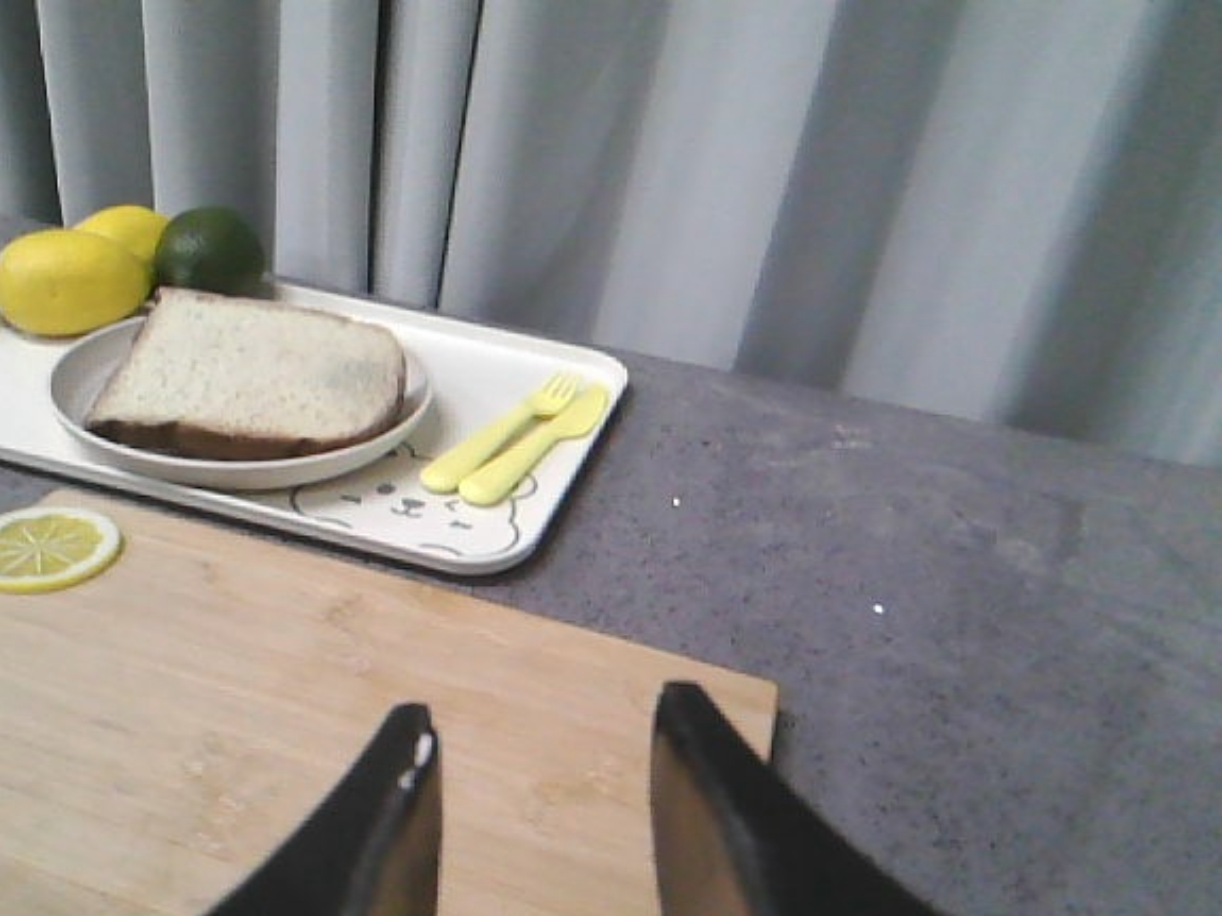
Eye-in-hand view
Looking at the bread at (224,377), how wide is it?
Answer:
13.8 cm.
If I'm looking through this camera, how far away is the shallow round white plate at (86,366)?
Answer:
56.5 cm.
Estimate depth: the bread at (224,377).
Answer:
51.9 cm.
